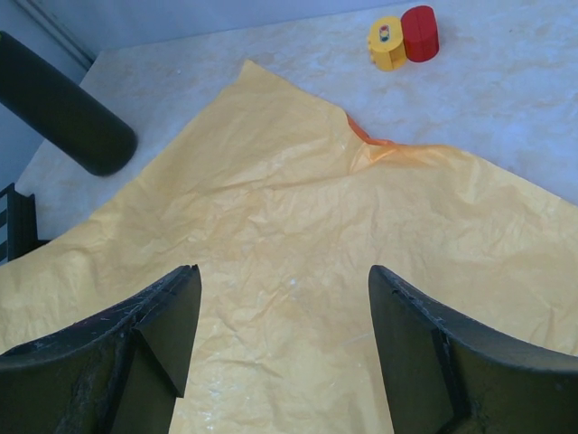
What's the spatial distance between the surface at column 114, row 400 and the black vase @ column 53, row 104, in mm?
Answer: They're about 551 mm apart.
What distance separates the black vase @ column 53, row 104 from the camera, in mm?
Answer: Approximately 516 mm.
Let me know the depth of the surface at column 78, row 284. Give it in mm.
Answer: Around 496 mm.
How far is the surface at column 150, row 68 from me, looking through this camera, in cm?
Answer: Approximately 72.6 cm.
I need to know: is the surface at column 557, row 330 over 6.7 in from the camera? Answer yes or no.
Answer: yes
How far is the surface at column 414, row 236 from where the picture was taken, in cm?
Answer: Around 36.7 cm.
